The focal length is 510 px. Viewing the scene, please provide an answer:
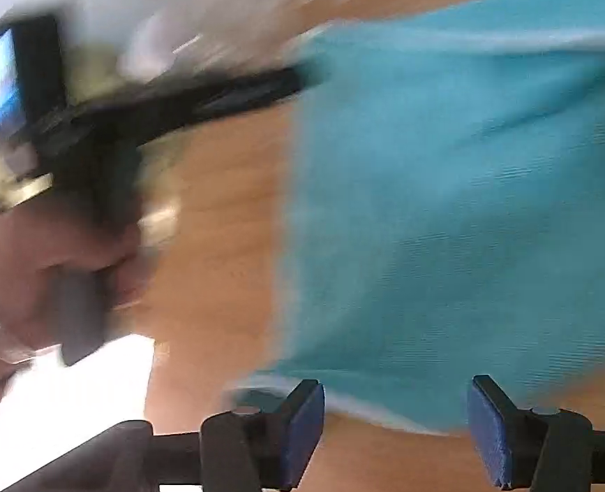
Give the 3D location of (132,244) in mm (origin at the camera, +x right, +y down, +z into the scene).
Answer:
(-77, -1, 224)

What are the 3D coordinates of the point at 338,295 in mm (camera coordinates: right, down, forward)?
(22, 30, 315)

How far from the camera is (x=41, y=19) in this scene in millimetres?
228

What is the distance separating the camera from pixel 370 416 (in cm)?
26.6

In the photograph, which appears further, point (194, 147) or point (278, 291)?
point (194, 147)

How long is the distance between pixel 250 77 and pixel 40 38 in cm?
12.4

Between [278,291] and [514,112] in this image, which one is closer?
[514,112]

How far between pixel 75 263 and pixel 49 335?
4.7 cm

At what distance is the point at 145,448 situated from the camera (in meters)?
0.08

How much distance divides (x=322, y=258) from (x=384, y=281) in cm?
6.5

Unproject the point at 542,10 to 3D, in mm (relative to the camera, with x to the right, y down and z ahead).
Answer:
(131, -136, 248)

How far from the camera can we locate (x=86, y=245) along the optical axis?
0.21 meters

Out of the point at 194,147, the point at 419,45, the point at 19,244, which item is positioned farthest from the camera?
the point at 194,147

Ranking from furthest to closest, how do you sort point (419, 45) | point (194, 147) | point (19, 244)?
1. point (194, 147)
2. point (419, 45)
3. point (19, 244)

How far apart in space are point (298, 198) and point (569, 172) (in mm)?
217

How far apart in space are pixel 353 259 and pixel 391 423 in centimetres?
10.3

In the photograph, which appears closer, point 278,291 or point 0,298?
point 0,298

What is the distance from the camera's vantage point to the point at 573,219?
208 millimetres

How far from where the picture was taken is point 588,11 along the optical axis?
223mm

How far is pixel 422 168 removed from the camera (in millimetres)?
289

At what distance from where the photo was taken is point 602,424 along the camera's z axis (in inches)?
7.03

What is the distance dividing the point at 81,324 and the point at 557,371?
0.702 ft

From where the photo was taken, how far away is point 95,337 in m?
0.23
